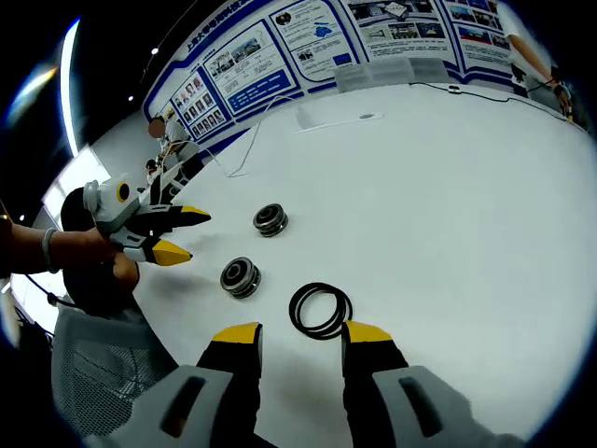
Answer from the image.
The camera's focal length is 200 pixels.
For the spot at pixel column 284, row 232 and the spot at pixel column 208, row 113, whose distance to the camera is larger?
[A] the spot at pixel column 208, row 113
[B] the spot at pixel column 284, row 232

A

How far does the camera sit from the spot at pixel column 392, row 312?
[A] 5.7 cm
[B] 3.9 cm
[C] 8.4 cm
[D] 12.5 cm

D

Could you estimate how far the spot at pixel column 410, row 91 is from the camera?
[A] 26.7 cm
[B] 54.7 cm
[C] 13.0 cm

B

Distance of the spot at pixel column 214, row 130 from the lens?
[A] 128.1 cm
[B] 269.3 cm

B

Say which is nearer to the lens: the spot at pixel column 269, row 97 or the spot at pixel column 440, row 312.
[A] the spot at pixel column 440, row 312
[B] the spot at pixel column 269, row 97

A

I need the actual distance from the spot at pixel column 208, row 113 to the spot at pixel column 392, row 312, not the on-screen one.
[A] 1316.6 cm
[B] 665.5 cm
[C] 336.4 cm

C

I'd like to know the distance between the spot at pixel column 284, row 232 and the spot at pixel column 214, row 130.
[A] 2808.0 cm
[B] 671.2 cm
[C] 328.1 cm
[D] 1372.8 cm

C

